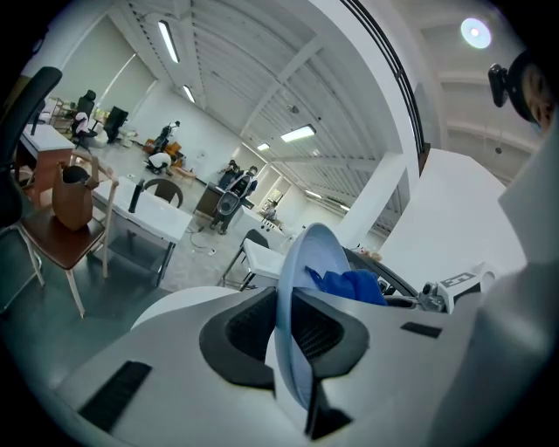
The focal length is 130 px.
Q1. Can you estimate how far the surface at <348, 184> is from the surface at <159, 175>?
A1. I'd say 17.8 feet.

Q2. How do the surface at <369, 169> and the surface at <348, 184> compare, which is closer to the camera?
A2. The surface at <369, 169>.

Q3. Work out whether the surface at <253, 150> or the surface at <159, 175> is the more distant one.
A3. The surface at <253, 150> is more distant.

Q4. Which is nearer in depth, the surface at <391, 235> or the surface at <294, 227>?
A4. The surface at <391, 235> is the nearer one.

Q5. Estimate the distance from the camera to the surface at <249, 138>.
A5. 14.5 feet from the camera.

